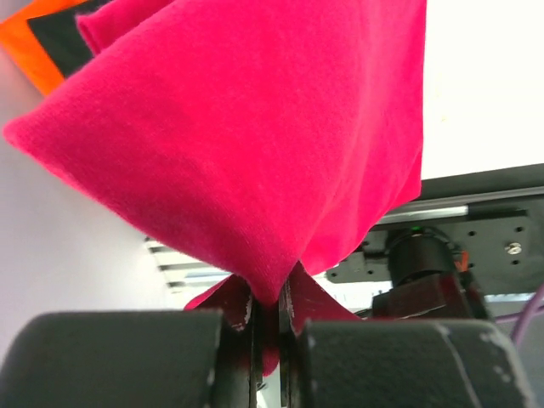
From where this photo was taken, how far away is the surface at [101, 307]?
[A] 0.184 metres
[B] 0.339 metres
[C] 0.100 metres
[B] 0.339 metres
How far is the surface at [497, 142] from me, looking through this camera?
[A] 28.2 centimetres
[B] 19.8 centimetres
[A] 28.2 centimetres
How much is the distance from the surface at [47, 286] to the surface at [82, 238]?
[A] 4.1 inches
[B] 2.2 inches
[B] 2.2 inches
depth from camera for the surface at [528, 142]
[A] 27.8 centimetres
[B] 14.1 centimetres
[A] 27.8 centimetres
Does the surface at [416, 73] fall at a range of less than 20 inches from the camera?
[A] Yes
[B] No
[A] Yes
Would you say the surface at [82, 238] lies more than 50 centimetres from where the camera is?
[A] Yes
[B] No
[B] No
